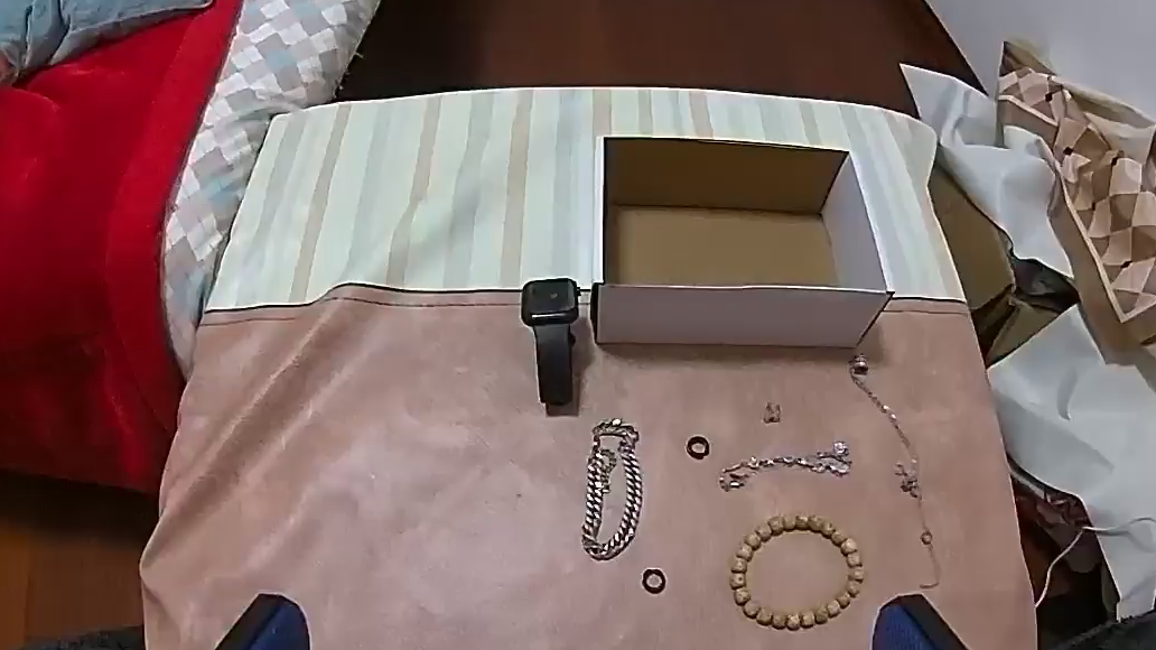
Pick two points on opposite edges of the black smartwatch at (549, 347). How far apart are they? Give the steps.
Actual size ~ 7.9 cm
Edges: (549, 278), (549, 408)
Apparent size = 408 - 278 = 130 px
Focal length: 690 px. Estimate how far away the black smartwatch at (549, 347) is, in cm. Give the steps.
Distance from the camera = focal length * actual size / apparent size = 690 * 7.9 / 130 = 41.9 cm
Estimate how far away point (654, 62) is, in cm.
122.2
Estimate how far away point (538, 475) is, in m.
0.411
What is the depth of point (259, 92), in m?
0.536
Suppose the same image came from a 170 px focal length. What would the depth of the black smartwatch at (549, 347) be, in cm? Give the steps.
Distance from the camera = focal length * actual size / apparent size = 170 * 7.9 / 130 = 10.3 cm
